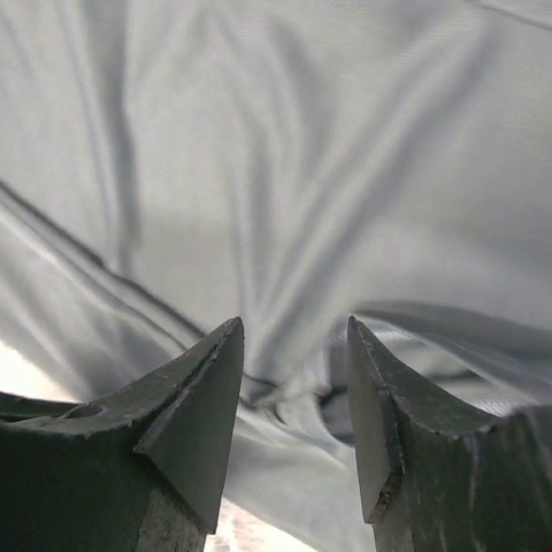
range to the grey cloth seen at 439,169 from gripper tips	91 millimeters
